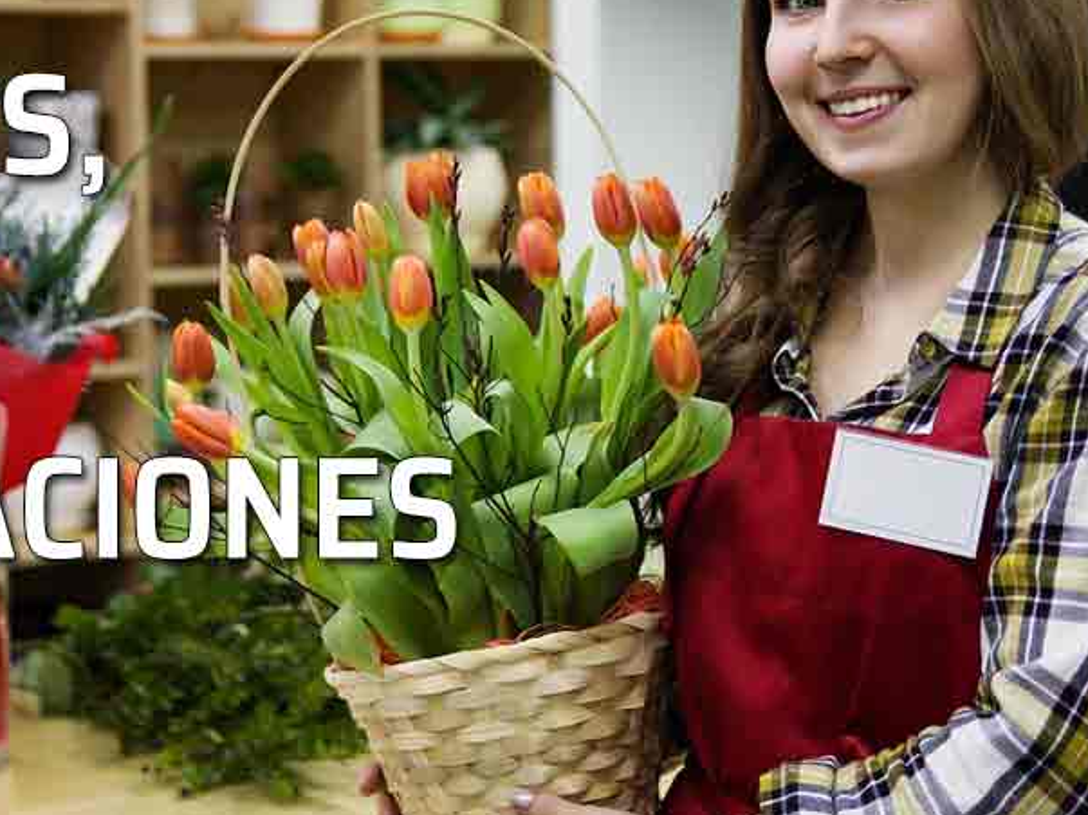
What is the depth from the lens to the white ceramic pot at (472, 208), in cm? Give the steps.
Opposite edges: (385, 190), (509, 190)
True span across the line of sight ≈ 22.7 cm
Span in pixels = 509 - 385 = 124 px
Focal length ≈ 2000 px
Depth = focal length × true span / span in pixels = 2000 × 22.7 / 124 = 366.1 cm
